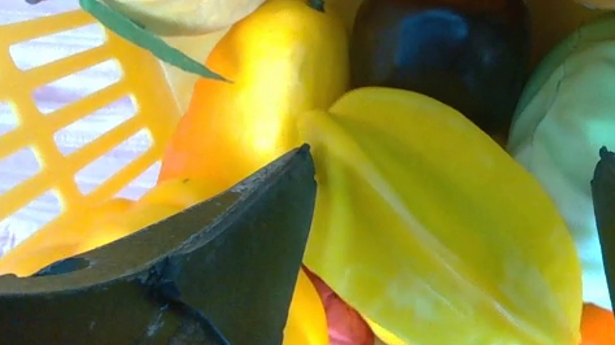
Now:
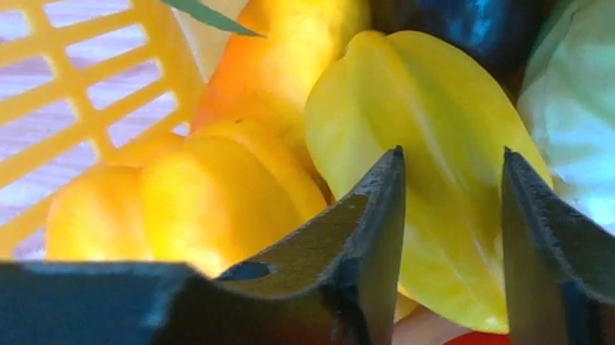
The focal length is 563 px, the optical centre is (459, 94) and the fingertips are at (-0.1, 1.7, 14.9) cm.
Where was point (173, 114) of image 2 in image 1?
[146, 153]
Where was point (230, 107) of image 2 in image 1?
[198, 152]
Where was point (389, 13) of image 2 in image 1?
[369, 65]
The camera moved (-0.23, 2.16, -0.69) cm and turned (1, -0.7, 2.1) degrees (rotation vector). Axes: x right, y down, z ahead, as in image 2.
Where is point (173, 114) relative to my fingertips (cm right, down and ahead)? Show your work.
Same point in image 1: (146, 153)
Lens distortion: small
Corrected for the turn = (146, 153) rotated by (-1, 0.7, -2.1) degrees = (157, 174)
Parallax in y = 174 − 114 = 60 px
Pixels from centre = 174 − 94 = 80 px
Depth = (focal length × move down − pixels from centre × move ahead) / parallax = (563 × 2.16 − 80 × (-0.69)) / 60 = (1216.08 − (-55.2)) / 60 = 1271.28 / 60 = 21.2 cm
Right of the camera = (x − centre x) × depth / focal length = (173 − 459) × 21.2 / 563 = -10.8 cm
Down from the camera = (y − centre y) × depth / focal length = (114 − 94) × 21.2 / 563 = 0.8 cm
From the fingertips = (right, down, depth) − fingertips = (-10.8, 0.8, 21.2) − (-0.1, 1.7, 14.9) = (-10.7, -0.9, 6.3) cm
Between the fingers? no
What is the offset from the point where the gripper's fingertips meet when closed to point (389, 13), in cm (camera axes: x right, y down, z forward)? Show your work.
Same point in image 1: (369, 65)
Lens distortion: small
Corrected for the turn = (369, 65) rotated by (-1, 0.7, -2.1) degrees = (375, 78)
Parallax in y = 78 − 13 = 65 px
Pixels from centre = 78 − 94 = -16 px
Depth = (focal length × move down − pixels from centre × move ahead) / parallax = (563 × 2.16 − (-16) × (-0.69)) / 65 = (1216.08 − 11.04) / 65 = 1205.04 / 65 = 18.5 cm
Right of the camera = (x − centre x) × depth / focal length = (389 − 459) × 18.5 / 563 = -2.3 cm
Down from the camera = (y − centre y) × depth / focal length = (13 − 94) × 18.5 / 563 = -2.7 cm
From the fingertips = (right, down, depth) − fingertips = (-2.3, -2.7, 18.5) − (-0.1, 1.7, 14.9) = (-2.2, -4.4, 3.6) cm
Between the fingers? no
